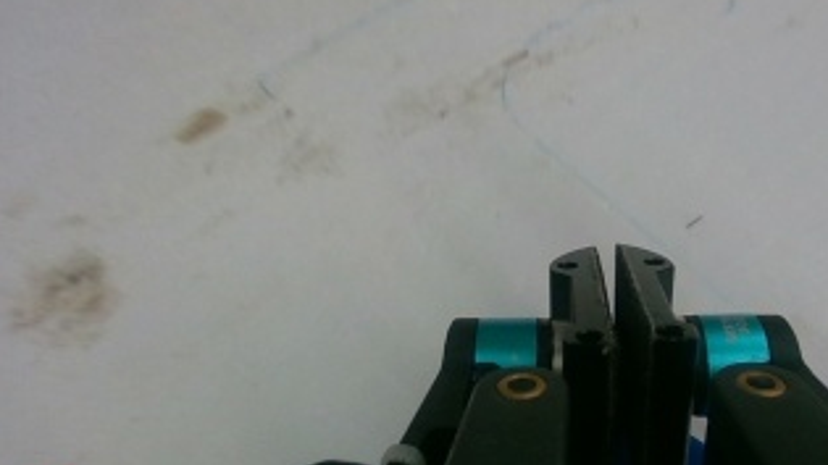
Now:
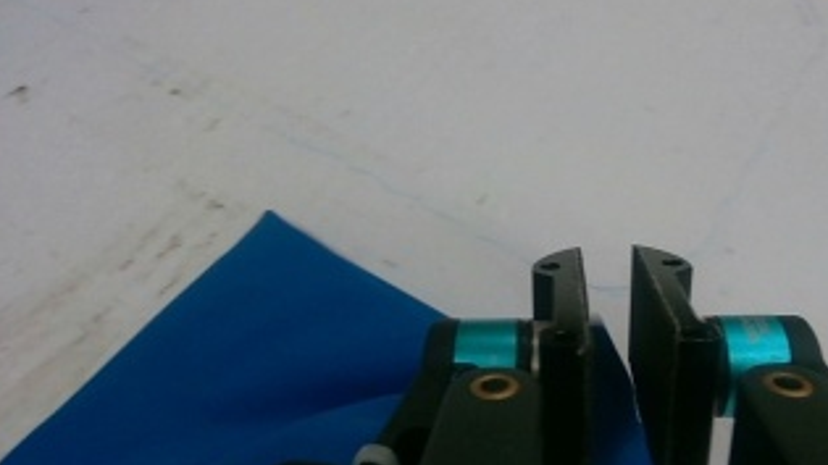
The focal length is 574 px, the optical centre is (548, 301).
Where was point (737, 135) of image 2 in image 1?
out of view
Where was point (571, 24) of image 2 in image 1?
out of view
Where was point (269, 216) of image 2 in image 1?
out of view
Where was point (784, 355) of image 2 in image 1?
on the gripper
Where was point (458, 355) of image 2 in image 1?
on the gripper
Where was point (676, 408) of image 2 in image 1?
on the gripper
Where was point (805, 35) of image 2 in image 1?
out of view
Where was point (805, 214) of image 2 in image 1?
out of view
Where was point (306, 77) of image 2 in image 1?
out of view
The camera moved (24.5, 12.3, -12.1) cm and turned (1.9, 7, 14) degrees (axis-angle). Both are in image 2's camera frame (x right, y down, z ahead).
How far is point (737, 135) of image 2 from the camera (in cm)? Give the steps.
Match in image 1: out of view, so can't triangulate
Depth ≈ 21.1 cm
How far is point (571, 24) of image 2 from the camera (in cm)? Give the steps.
Match in image 1: out of view, so can't triangulate
Depth ≈ 24.9 cm
